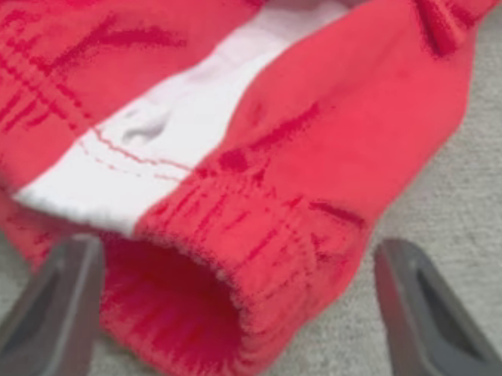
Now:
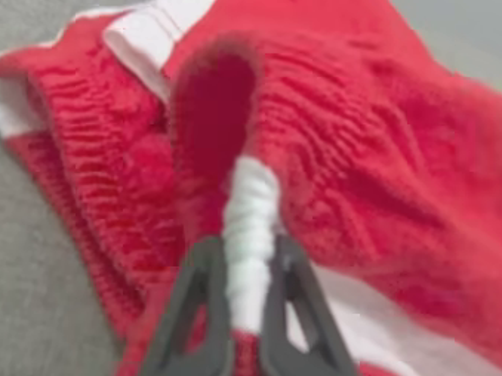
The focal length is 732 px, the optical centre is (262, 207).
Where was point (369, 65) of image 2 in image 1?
moved
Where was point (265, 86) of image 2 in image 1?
moved
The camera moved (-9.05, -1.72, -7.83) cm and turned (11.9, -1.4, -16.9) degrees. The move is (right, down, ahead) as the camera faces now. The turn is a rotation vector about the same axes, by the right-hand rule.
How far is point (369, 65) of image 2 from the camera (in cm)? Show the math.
Same point in image 1: it moved, so can't triangulate
Depth ≈ 12.6 cm
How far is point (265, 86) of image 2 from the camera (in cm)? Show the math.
Same point in image 1: it moved, so can't triangulate
Depth ≈ 11.4 cm
